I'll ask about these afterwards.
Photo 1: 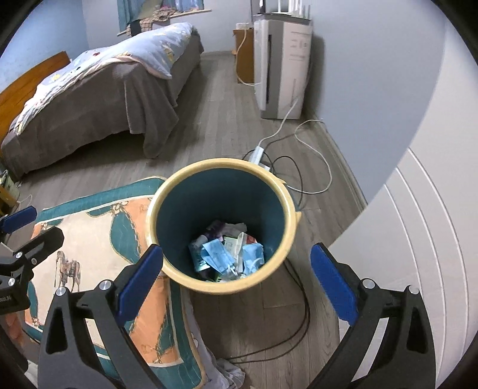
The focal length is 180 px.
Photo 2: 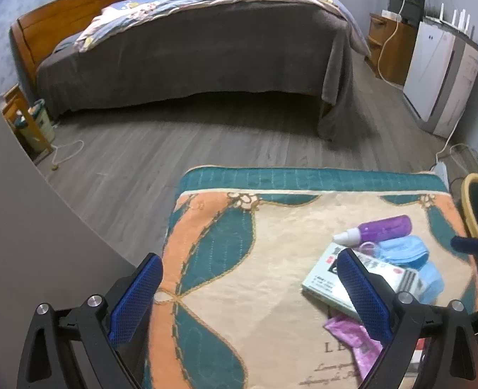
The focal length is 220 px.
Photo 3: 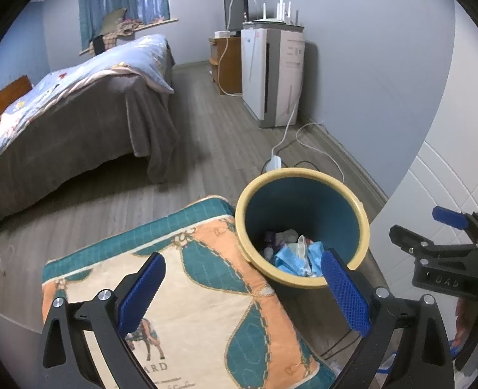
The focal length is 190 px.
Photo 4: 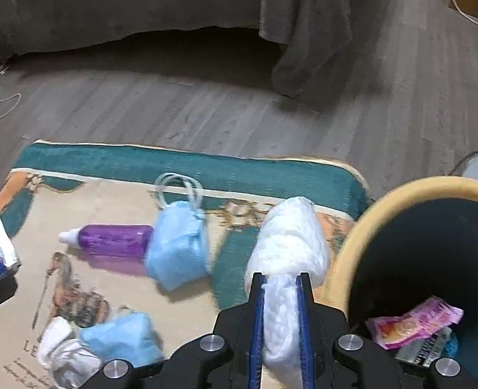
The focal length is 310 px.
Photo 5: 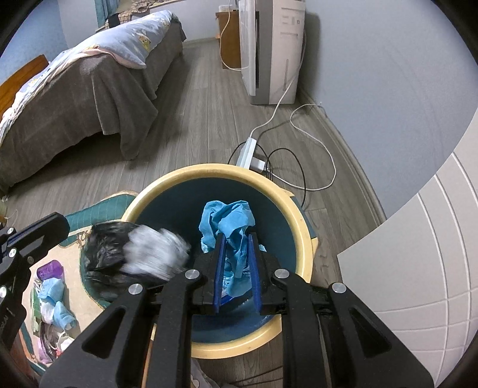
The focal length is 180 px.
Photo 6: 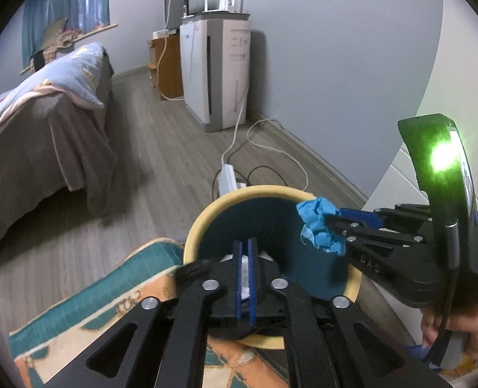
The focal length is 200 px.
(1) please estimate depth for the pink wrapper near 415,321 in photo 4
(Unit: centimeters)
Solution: I'd estimate 31.0 cm.
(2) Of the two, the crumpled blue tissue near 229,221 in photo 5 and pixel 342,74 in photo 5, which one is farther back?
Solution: Looks like pixel 342,74 in photo 5.
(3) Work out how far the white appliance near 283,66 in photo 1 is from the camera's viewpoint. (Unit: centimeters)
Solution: Estimated at 70.4 cm.
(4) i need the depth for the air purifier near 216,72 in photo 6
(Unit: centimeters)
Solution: Roughly 74.1 cm from the viewpoint.
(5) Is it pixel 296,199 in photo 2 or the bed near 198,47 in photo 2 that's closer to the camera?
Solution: Closer: pixel 296,199 in photo 2
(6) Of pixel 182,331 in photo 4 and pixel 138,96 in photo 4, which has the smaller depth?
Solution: Pixel 182,331 in photo 4.
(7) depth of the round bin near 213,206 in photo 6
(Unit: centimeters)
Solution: It's roughly 30.7 cm from the lens.
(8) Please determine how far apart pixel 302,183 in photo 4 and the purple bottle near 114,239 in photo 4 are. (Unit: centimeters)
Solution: Close to 19.1 cm.
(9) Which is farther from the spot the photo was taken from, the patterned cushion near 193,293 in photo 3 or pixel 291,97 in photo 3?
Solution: It would be pixel 291,97 in photo 3.
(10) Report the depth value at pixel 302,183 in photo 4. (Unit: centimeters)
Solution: Maybe 29.5 cm.
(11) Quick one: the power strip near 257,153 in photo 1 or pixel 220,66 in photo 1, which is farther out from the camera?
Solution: Pixel 220,66 in photo 1 sits farther back.
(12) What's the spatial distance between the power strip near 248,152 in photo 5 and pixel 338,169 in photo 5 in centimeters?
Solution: That's roughly 34.3 cm.
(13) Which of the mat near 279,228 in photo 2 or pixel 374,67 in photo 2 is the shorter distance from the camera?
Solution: The mat near 279,228 in photo 2 is closest.
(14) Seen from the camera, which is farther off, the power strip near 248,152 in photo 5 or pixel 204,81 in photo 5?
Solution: Pixel 204,81 in photo 5, I'd say.
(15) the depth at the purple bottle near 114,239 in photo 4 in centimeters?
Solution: That's 28.4 cm.
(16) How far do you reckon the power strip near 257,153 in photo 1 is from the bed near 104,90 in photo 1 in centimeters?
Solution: About 73.1 cm, straight-line.
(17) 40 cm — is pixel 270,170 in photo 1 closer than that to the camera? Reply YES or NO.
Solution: NO.
